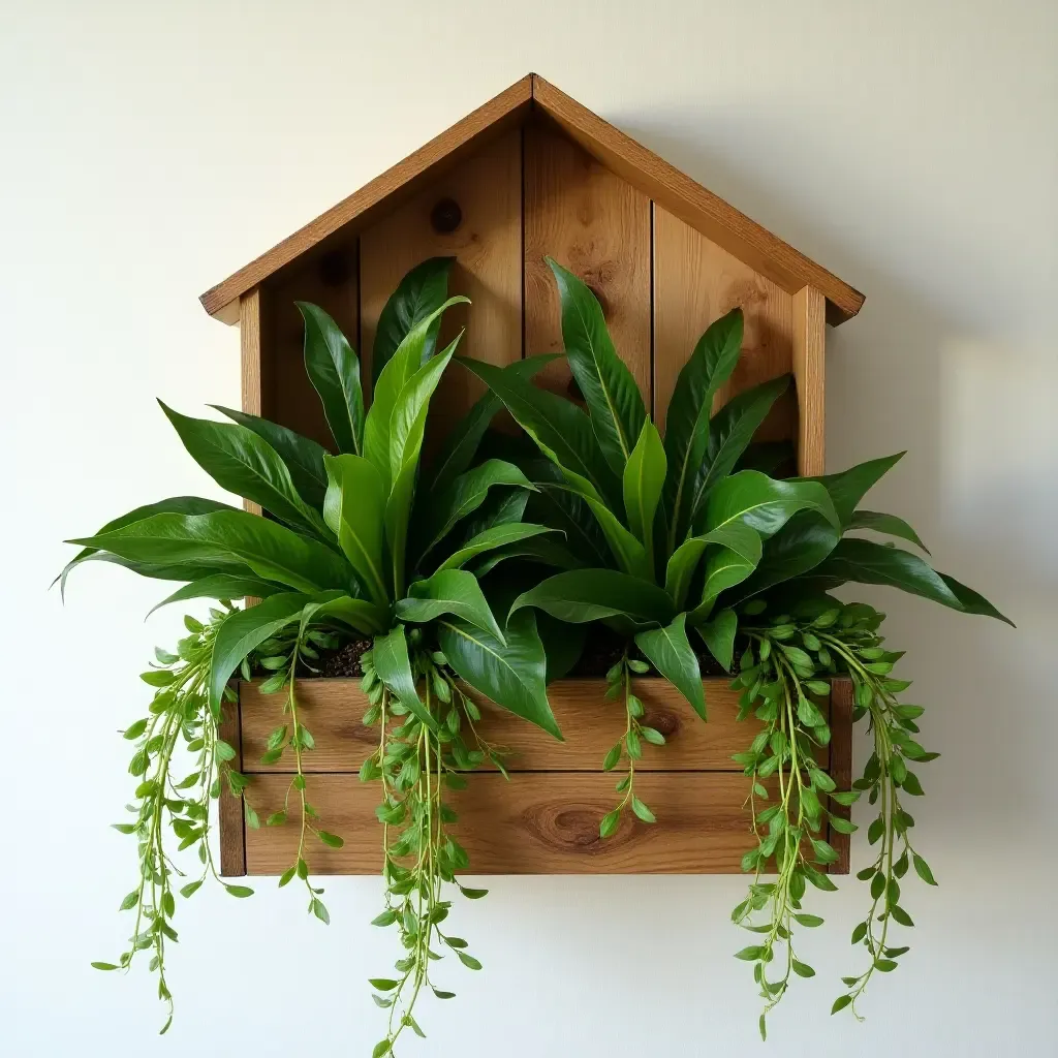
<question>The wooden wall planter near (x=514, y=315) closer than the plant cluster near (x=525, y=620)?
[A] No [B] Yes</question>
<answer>A</answer>
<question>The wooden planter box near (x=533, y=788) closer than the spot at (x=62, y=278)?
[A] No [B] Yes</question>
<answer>B</answer>
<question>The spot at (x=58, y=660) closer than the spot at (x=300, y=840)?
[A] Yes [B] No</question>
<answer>B</answer>
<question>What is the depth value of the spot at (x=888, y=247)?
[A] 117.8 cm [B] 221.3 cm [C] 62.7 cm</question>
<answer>A</answer>
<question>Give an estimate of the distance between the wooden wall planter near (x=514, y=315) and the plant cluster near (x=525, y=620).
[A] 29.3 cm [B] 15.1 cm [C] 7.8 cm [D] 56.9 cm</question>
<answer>A</answer>
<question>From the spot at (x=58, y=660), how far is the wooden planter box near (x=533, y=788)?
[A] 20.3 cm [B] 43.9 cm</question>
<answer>B</answer>
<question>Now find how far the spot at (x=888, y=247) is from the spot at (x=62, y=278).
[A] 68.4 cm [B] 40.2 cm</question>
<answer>A</answer>
